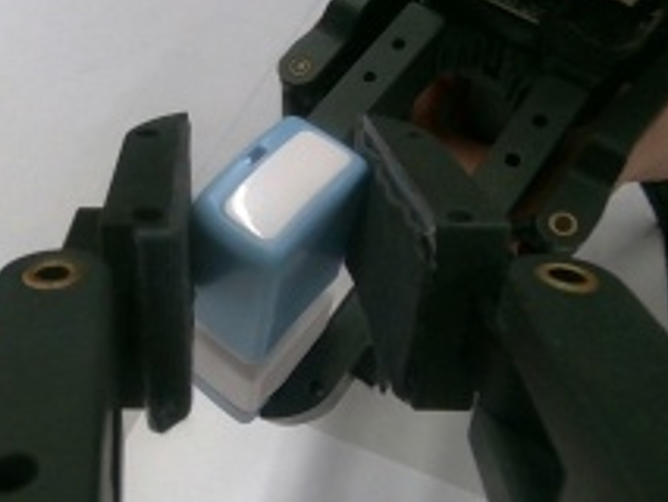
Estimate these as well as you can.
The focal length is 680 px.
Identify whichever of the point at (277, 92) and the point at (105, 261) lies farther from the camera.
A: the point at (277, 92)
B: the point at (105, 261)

A: the point at (277, 92)

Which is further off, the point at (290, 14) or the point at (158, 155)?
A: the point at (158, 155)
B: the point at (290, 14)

B: the point at (290, 14)

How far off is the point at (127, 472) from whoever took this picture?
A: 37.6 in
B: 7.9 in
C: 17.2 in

B: 7.9 in

